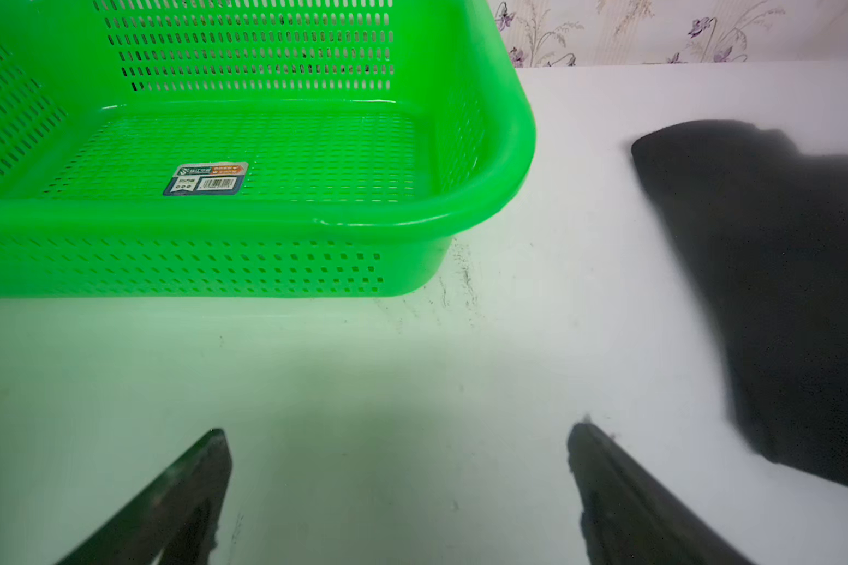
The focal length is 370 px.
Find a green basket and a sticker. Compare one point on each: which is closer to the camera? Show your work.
Green basket: pixel (340, 77), depth ~ 32.2 cm
Sticker: pixel (209, 176), depth ~ 27.8 cm
Depths: 27.8 < 32.2
Answer: sticker
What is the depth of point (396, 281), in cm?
18.8
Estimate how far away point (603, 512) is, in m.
0.082
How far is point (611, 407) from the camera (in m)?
0.173
